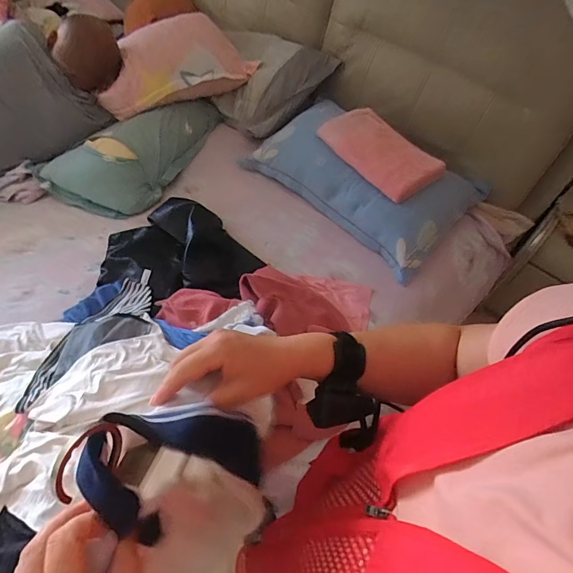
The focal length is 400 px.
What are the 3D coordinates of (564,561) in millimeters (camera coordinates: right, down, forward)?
(124, 123, 177)

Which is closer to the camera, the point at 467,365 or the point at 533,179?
the point at 467,365

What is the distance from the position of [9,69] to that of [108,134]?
0.333m

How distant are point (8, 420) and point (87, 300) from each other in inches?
12.77

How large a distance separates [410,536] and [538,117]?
149.8 cm

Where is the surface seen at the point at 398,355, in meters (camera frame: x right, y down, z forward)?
(0.120, 0.074, 0.425)

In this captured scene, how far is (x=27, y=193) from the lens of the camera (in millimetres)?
1275

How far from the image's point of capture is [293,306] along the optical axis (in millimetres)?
1017

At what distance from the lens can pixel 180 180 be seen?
1365 mm

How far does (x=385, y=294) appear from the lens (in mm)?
1178

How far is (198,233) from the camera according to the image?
3.772 ft

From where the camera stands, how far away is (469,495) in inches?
9.59

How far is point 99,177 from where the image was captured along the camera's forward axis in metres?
1.262

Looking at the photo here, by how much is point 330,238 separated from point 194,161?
559 mm

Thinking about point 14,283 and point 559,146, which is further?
point 559,146

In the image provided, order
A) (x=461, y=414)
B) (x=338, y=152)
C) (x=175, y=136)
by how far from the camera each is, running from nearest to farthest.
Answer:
(x=461, y=414) < (x=338, y=152) < (x=175, y=136)

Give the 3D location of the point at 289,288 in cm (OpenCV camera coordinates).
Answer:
(0.9, 0.5, 109.7)

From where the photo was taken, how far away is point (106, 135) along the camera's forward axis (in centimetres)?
127.4

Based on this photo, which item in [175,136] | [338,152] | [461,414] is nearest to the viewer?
[461,414]

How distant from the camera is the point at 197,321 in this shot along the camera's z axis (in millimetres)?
985

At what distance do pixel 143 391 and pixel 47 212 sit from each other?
76.1 cm

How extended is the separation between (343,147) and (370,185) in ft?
0.475
